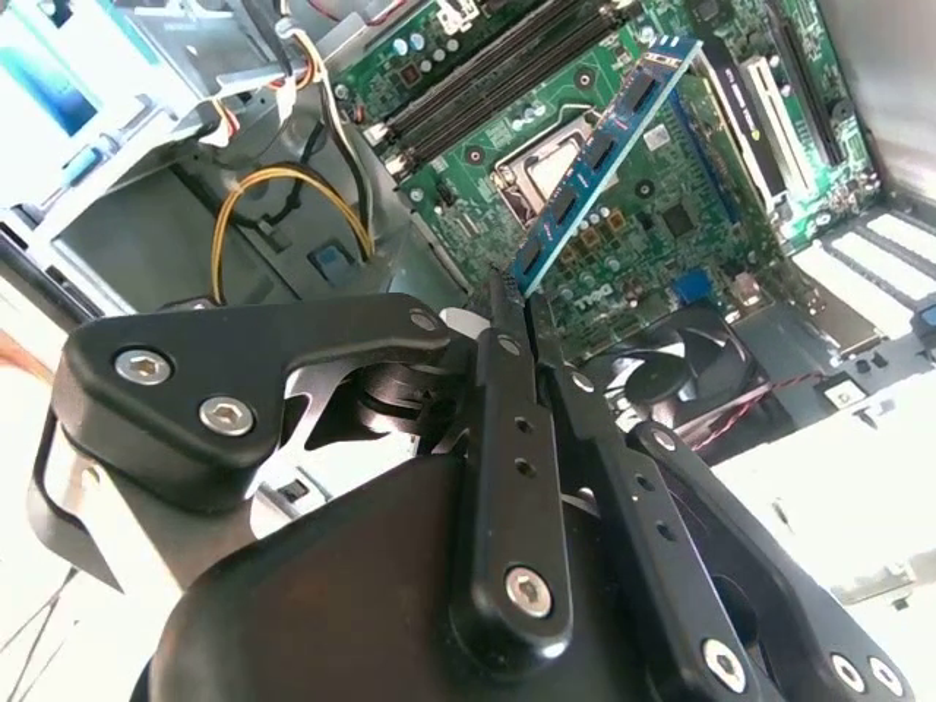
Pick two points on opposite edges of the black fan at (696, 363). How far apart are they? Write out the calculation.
True size ≈ 6.4 cm
Edge pixels: (631, 404), (739, 338)
Size in the image = √((739 - 631)² + (404 - 338)²) = 127 px
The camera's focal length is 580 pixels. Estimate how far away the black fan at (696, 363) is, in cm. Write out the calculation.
Depth = focal length · true size / size in the image = 580 · 6.4 / 127 = 29.2 cm
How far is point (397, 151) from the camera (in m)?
0.341
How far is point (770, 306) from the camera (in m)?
0.346
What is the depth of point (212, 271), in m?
0.313
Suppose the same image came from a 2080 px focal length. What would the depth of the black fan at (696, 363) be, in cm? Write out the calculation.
Depth = focal length · true size / size in the image = 2080 · 6.4 / 127 = 104.8 cm
